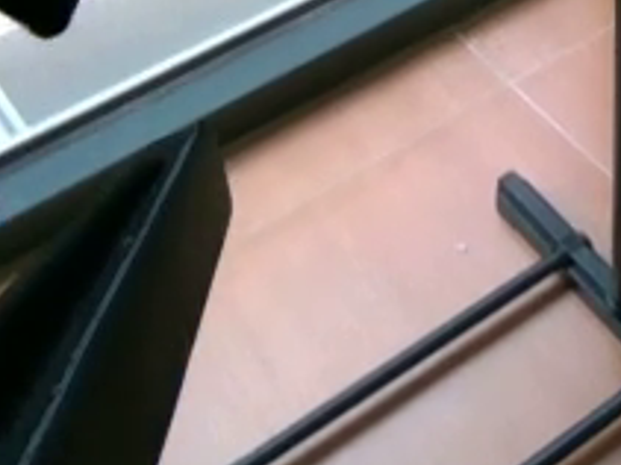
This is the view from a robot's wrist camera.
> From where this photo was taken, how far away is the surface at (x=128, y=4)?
It's about 1.141 m away.
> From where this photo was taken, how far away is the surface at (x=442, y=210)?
It's about 1.012 m away.
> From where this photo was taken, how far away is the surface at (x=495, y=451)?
It's about 0.843 m away.
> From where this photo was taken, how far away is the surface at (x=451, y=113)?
It's about 1.103 m away.
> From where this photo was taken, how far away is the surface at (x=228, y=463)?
It's about 0.893 m away.
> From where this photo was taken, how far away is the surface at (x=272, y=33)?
It's about 1.184 m away.
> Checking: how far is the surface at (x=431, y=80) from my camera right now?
The camera is 1.142 m from the surface at (x=431, y=80).
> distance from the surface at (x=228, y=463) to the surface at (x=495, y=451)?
Best guess: 0.238 m.
